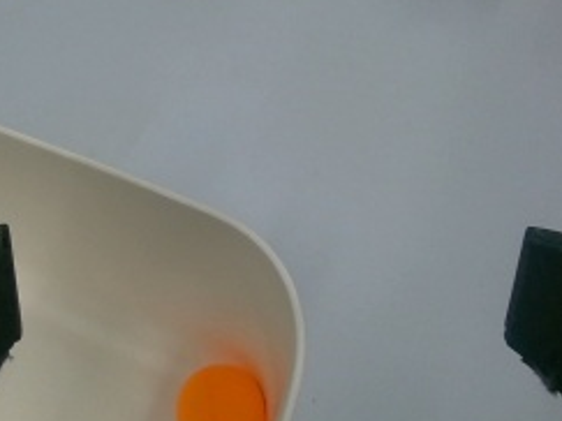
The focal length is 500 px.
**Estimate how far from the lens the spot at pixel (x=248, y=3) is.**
I'd estimate 40.3cm.

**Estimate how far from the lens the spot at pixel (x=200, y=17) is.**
I'd estimate 39.3cm.

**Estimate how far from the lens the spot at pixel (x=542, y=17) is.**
I'd estimate 40.4cm.

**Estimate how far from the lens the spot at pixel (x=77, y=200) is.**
I'd estimate 16.1cm.

